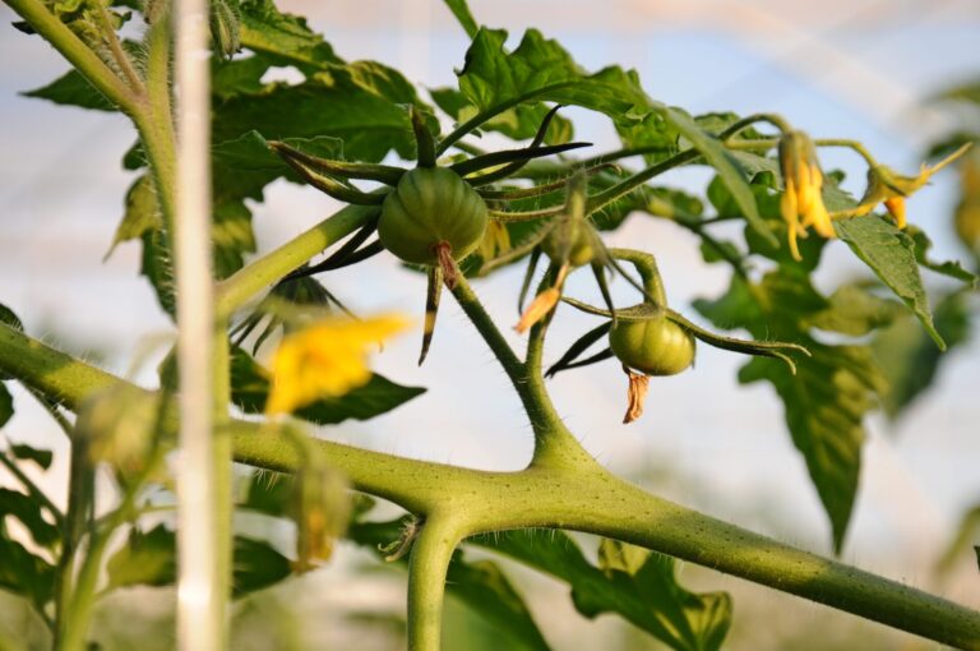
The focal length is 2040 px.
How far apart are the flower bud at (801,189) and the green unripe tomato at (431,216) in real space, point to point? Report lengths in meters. Looks like 0.060 m.
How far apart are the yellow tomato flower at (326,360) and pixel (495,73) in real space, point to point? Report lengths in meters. Looks like 0.115 m.
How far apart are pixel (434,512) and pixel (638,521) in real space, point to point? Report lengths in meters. Looks like 0.039 m.
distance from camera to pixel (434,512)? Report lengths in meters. It's about 0.360 m away.
